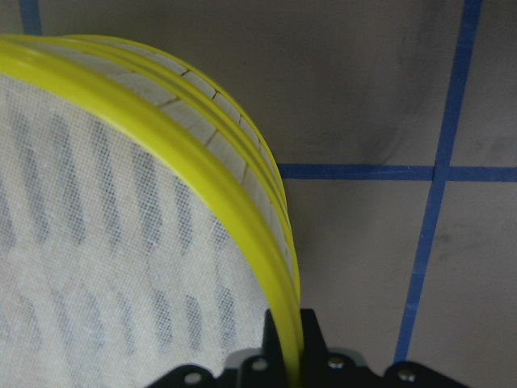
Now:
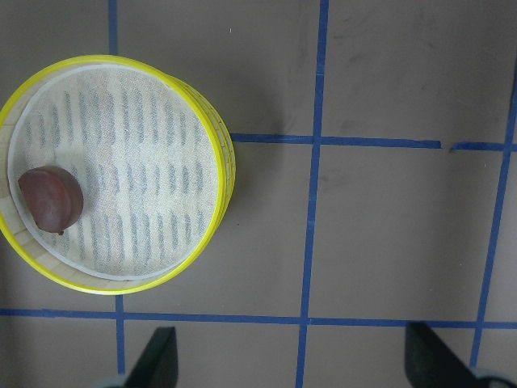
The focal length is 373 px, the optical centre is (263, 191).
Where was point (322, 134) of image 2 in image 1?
[453, 163]
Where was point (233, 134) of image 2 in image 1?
[283, 166]
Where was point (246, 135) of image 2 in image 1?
[309, 167]
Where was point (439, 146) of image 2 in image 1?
out of view
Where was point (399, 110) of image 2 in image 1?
out of view
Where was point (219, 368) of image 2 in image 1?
out of view
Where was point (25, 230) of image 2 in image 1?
out of view
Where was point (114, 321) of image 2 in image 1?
out of view
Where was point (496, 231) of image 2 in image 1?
out of view
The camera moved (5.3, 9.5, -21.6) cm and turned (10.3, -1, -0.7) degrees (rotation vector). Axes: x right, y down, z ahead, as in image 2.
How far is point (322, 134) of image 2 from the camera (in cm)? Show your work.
In image 1: (453, 163)
Lens distortion: small
With the camera's turn undone = (453, 163) rotated by (-10.3, 1, 0.7) degrees = (462, 233)
Parallax in x = 462 − 322 = 140 px
Pixels from centre = 462 − 263 = 199 px
Depth = (focal length × move right − pixels from centre × move ahead) / parallax = (373 × 5.3 − 199 × (-21.6)) / 140 = (1976.9 − (-4298.4)) / 140 = 6275.3 / 140 = 44.8 cm
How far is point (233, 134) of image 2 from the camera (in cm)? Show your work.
In image 1: (283, 166)
Lens distortion: small
With the camera's turn undone = (283, 166) rotated by (-10.3, 1, 0.7) degrees = (290, 234)
Parallax in y = 234 − 134 = 100 px
Pixels from centre = 234 − 191 = 43 px
Depth = (focal length × move down − pixels from centre × move ahead) / parallax = (373 × 9.5 − 43 × (-21.6)) / 100 = (3543.5 − (-928.8)) / 100 = 4472.3 / 100 = 44.7 cm
